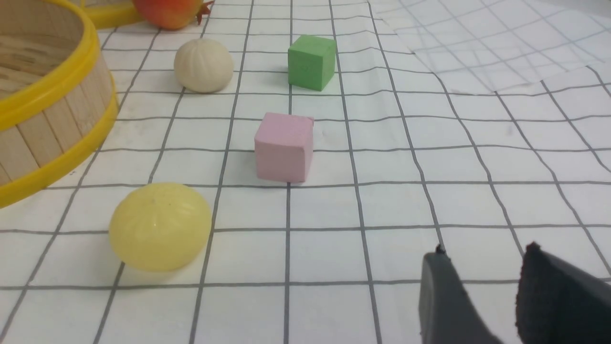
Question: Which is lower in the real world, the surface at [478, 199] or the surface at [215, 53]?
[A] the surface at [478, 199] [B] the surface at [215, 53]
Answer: A

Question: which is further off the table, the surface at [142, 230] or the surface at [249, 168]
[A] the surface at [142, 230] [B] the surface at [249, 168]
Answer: A

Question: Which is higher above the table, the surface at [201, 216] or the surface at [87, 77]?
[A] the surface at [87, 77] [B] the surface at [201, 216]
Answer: A

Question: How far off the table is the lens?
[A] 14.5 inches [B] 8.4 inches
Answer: B

